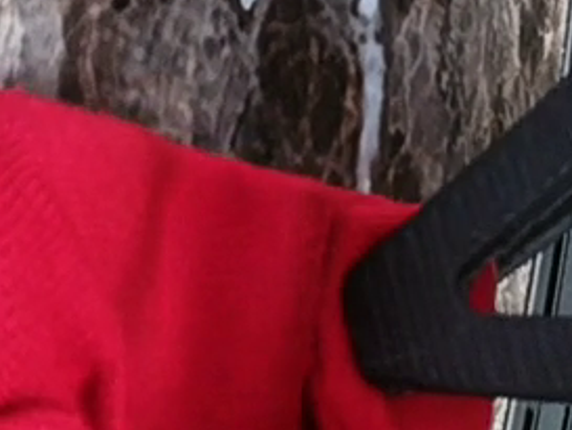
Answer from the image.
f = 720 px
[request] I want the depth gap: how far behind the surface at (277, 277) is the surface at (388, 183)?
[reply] 0.029 m.
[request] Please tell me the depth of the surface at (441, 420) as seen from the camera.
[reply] 0.081 m.
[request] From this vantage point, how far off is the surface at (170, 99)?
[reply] 0.075 m.
